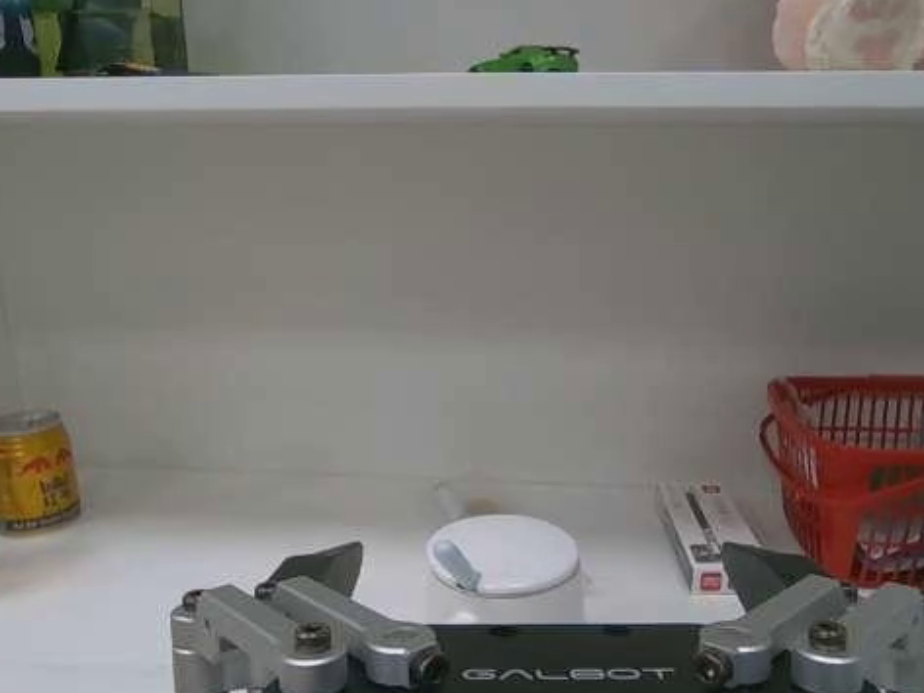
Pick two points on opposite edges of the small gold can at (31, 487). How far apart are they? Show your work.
Actual span: about 9.7 cm
Edge pixels: (17, 414), (40, 529)
Span in pixels = sqrt((40 - 17)^2 + (529 - 414)^2) = 117 px
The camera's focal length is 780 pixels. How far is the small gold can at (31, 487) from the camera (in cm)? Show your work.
Distance from the camera = focal length * actual span / span in pixels = 780 * 9.7 / 117 = 64.7 cm
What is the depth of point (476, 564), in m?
0.409
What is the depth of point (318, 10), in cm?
63.7
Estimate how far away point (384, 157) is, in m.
0.666
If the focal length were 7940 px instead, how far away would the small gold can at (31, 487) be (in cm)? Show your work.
Distance from the camera = focal length * actual span / span in pixels = 7940 * 9.7 / 117 = 658.3 cm
